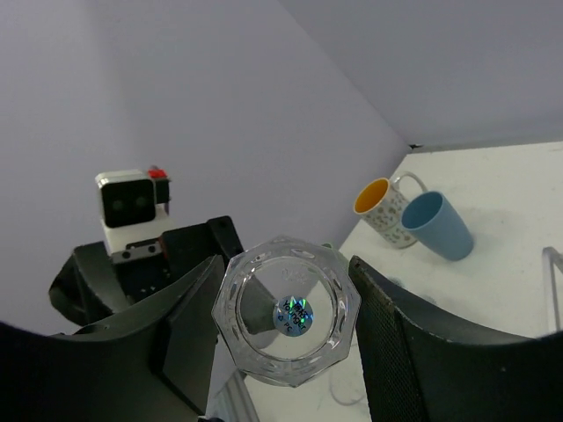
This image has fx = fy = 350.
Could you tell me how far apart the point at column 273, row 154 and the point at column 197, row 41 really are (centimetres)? roughly 29.2 cm
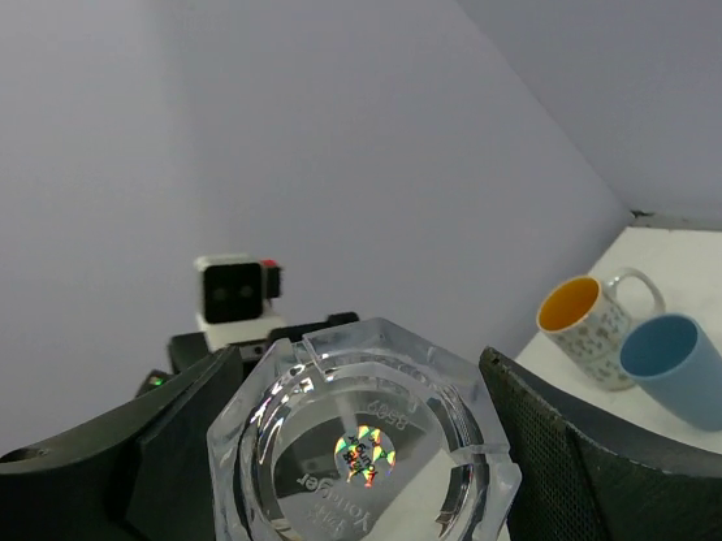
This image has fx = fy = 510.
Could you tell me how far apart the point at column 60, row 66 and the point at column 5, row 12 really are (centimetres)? roughly 8.3 cm
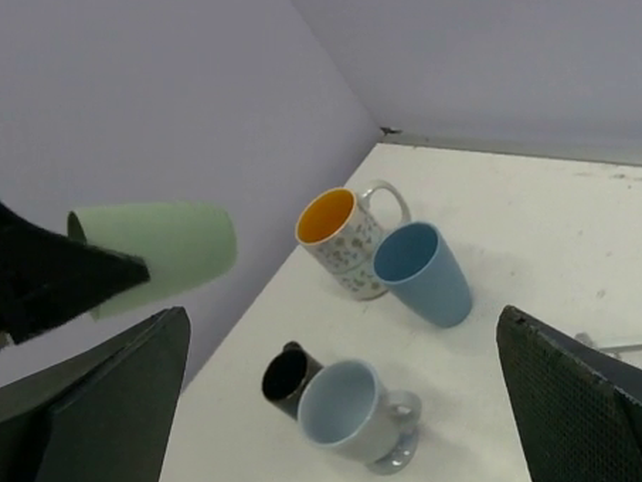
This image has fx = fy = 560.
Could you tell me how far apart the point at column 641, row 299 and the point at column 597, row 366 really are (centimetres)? roughly 45.9 cm
